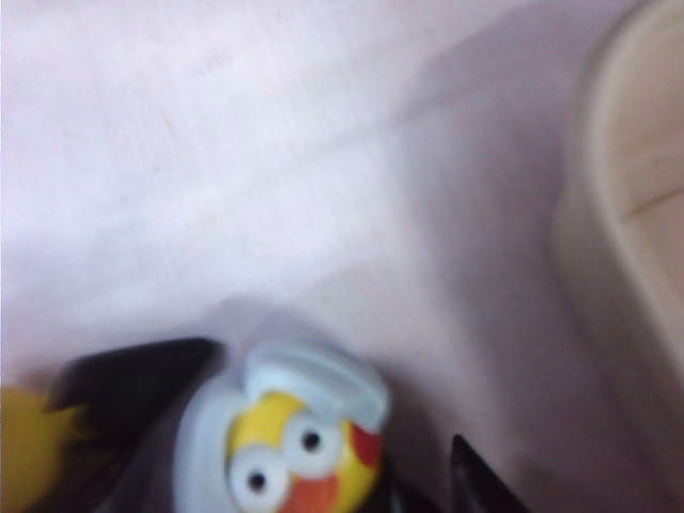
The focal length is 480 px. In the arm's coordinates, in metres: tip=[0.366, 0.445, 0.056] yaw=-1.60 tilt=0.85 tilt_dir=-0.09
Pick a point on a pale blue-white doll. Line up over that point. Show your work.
Pale blue-white doll: pixel (283, 442)
Going straight down, the gripper lands at: (302, 444)
Offset right in the image ~ -0.003 m
Offset up in the image ~ 0.001 m
Image right, in the arm's axes = (cos(yaw), sin(yaw)) = (cos(-1.60), sin(-1.60)) = (-0.029, -1.000)
Image up, in the arm's axes = (-sin(yaw), cos(yaw)) = (1.000, -0.029)
Move = offset right * image right + offset up * image up = -0.003 * (-0.029, -1.000) + 0.001 * (1.000, -0.029) = (0.001, 0.003) m
Goal = tip + move = (0.366, 0.445) + (0.001, 0.003) = (0.367, 0.448) m
Length of the move = sqrt(0.001**2 + 0.003**2) = 0.003 m
Lined up before moving (within 0.02 m)? 0.003 < 0.02, so yes
